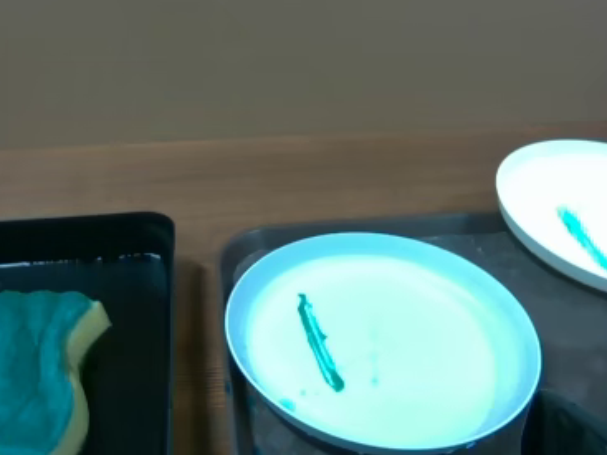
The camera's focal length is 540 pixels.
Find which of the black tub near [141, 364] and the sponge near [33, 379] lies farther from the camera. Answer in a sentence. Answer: Of the black tub near [141, 364] and the sponge near [33, 379], the camera is farther from the black tub.
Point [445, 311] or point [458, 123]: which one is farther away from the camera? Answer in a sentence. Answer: Between point [445, 311] and point [458, 123], the more distant from the lens is point [458, 123].
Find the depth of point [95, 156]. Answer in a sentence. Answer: The estimated depth of point [95, 156] from the camera is 22.2 inches.
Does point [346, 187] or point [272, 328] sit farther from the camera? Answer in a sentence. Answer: Comparing point [272, 328] and point [346, 187], the more distant object is point [346, 187].
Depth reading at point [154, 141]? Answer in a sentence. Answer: The scene depth at point [154, 141] is 23.3 inches.
